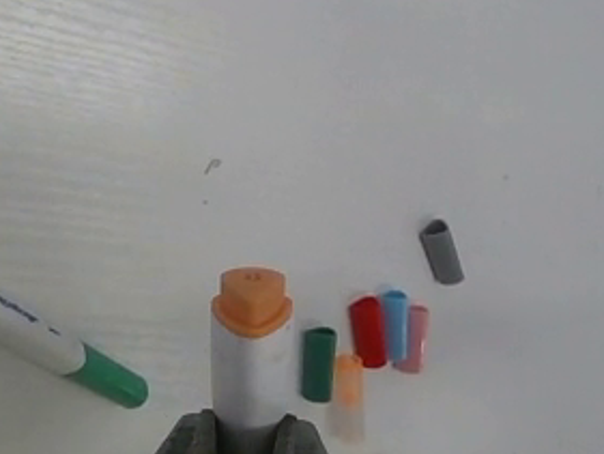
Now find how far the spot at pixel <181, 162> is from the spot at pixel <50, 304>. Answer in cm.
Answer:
About 6.6 cm
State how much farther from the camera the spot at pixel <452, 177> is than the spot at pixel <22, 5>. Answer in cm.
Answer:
About 14.4 cm
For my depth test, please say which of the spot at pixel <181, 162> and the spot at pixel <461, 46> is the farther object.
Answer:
The spot at pixel <461, 46>
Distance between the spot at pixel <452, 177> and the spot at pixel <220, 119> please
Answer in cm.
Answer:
About 13.4 cm
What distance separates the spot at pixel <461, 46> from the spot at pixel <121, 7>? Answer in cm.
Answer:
About 16.7 cm
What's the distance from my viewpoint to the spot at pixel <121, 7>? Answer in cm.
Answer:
About 26.8 cm
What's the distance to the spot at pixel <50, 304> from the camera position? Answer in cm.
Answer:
About 26.6 cm
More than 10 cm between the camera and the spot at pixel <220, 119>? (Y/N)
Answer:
Y
